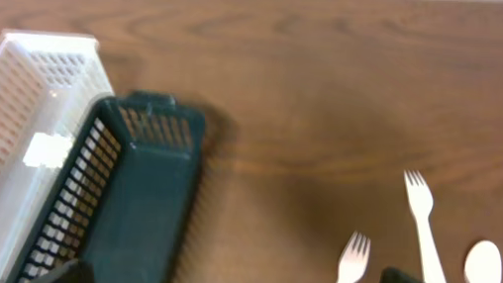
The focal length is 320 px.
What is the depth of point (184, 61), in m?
0.486
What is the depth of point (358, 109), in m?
0.435
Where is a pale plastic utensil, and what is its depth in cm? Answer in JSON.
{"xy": [353, 259], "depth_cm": 35.0}
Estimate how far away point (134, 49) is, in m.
0.502
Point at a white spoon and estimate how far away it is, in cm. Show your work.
Pixel: (484, 267)
Endpoints: (465, 280), (500, 280)
Apparent size = 500 − 465 = 35 px
True size ≈ 3.6 cm
Distance from the camera = focal length × true size ÷ apparent size = 320 × 3.6 ÷ 35 = 32.9 cm
